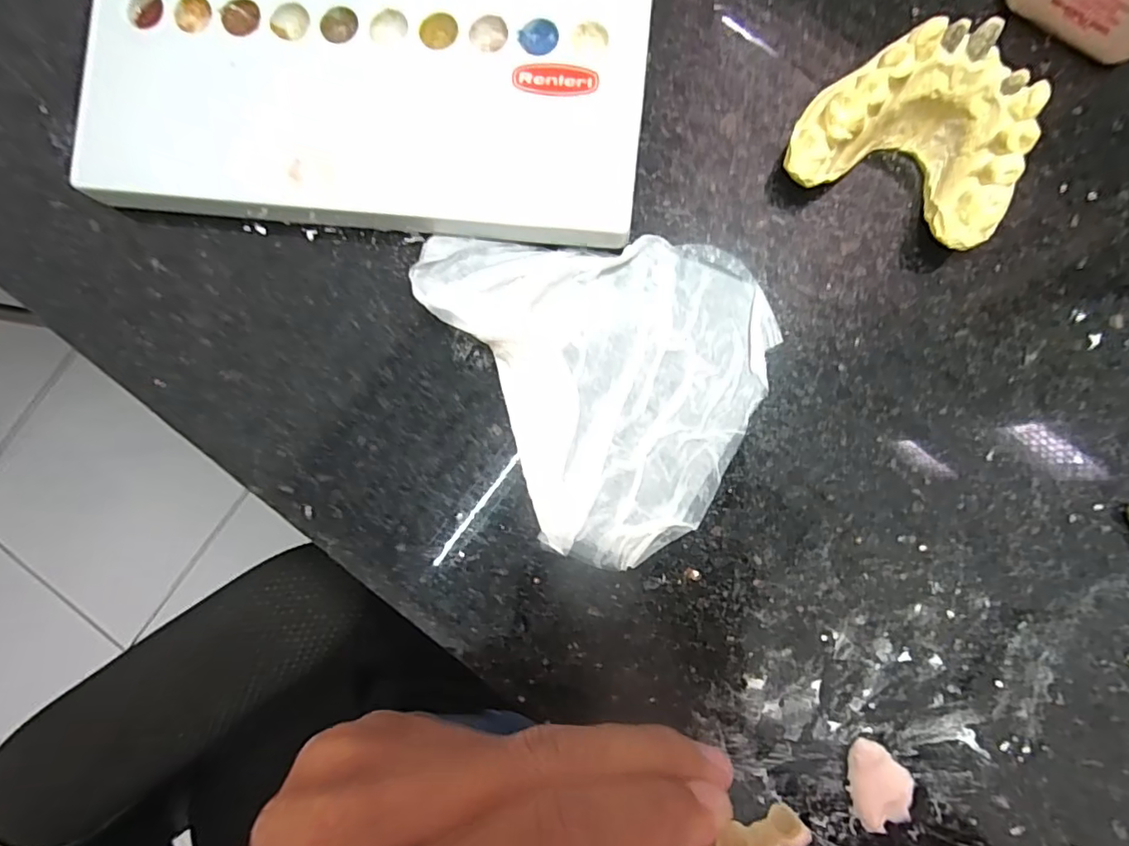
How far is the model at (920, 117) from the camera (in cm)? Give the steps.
Opposite edges: (1004, 21), (922, 213)
Physical span ≈ 5.3 cm
Span in the image = √((1004 - 922)² + (213 - 21)²) = 209 px
Focal length ≈ 540 px
Depth = focal length × physical span / span in the image = 540 × 5.3 / 209 = 13.7 cm
